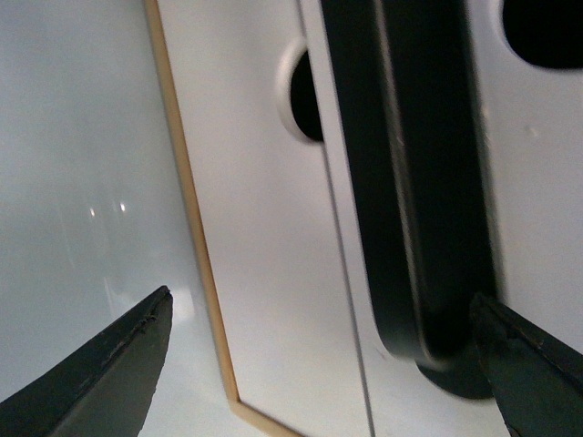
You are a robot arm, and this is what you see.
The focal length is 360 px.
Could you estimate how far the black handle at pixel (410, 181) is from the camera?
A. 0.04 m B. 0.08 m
B
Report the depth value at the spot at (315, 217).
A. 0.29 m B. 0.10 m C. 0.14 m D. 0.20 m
C
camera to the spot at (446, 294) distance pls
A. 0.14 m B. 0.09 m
B
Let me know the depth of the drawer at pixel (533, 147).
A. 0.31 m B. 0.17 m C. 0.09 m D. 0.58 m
C
